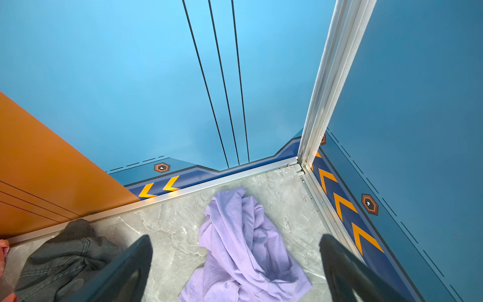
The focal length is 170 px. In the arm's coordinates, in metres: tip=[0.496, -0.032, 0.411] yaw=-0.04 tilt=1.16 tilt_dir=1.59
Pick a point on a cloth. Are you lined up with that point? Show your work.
Cloth: at (250, 271)
Where the gripper would land if it went straight down: (255, 281)
Gap right in the picture ≈ -0.009 m
Gap up in the picture ≈ 0.016 m
Picture right, in the arm's axes = (cos(yaw), sin(yaw)) = (cos(-0.04), sin(-0.04)) = (0.999, -0.040)
Picture up, in the arm's axes = (-sin(yaw), cos(yaw)) = (0.040, 0.999)
Move = gap right × picture right + gap up × picture up = -0.009 × (0.999, -0.040) + 0.016 × (0.040, 0.999) = (-0.008, 0.016) m
Goal = tip + move = (0.496, -0.032) + (-0.008, 0.016) = (0.488, -0.016) m
Length of the move = √((-0.008)² + 0.016²) = 0.018 m
Lined up (within 0.02 m)? 0.018 < 0.02, so yes
